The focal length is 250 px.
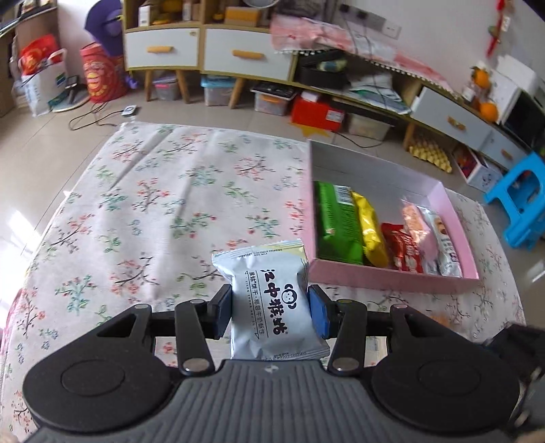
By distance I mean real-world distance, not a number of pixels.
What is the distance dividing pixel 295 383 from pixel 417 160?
4.300 ft

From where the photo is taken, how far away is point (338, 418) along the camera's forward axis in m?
0.042

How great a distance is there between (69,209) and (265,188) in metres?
0.271

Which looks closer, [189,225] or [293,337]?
[293,337]

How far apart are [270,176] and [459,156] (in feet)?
4.764

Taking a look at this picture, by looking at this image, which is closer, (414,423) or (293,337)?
(414,423)

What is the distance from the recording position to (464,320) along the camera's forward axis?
257 millimetres

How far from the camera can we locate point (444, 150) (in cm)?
122.6

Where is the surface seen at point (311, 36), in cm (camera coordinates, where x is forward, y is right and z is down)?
(73.7, 15.3, -73.3)

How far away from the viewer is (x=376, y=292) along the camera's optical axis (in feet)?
0.872

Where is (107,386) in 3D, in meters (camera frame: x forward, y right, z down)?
(0.043, -0.040, 0.038)

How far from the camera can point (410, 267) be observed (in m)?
0.265

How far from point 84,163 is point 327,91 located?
3.296 ft

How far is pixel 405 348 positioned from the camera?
6.2 cm

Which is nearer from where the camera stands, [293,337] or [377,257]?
[293,337]

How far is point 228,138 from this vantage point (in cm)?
37.4

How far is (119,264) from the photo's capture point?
0.757 ft
